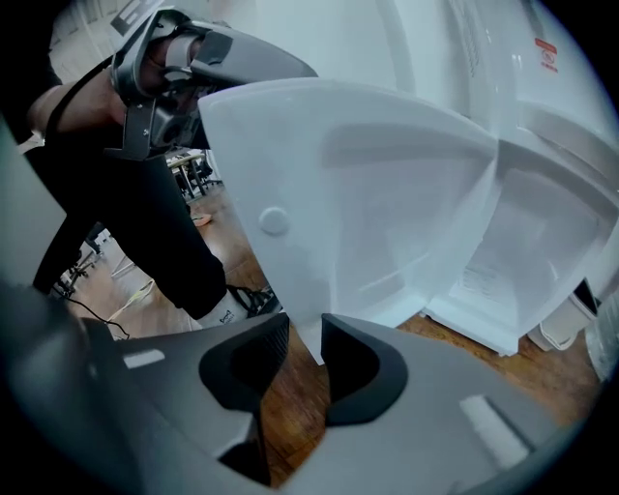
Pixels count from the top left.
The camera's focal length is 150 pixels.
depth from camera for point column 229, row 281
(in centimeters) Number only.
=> 50.1
